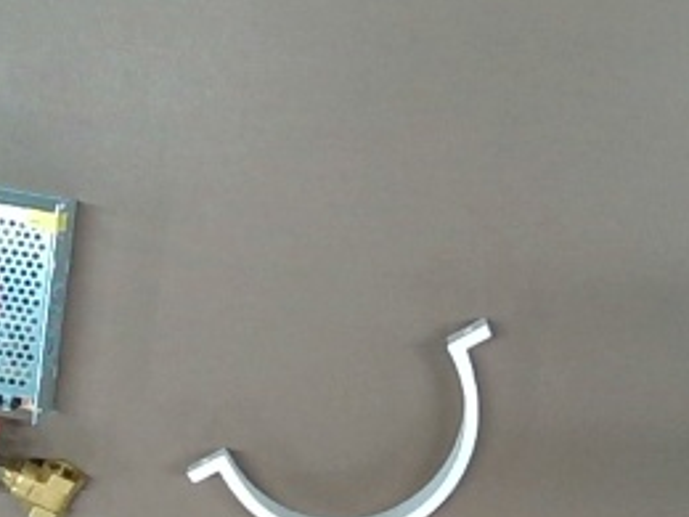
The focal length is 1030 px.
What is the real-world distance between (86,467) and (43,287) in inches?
4.84

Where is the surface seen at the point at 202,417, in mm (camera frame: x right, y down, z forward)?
(-87, 98, 623)

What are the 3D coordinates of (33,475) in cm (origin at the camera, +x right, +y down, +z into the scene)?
(-18.8, 13.1, 60.8)

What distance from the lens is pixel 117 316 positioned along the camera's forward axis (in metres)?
0.618

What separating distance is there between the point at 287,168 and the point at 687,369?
267 mm

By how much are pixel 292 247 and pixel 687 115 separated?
239 millimetres

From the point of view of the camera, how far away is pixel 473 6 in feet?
1.955

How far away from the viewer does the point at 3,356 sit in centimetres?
58.7

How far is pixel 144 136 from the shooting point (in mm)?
608

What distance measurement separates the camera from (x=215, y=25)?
600 mm

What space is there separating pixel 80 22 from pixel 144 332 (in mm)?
182

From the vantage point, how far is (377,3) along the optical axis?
0.597 metres

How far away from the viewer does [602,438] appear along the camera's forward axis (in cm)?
61.9

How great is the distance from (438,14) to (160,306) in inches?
9.20

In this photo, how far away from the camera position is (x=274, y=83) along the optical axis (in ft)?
1.978

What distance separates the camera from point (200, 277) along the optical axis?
0.615 m

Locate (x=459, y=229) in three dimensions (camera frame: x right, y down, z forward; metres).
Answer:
(0.067, -0.016, 0.608)

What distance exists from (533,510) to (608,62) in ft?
0.883
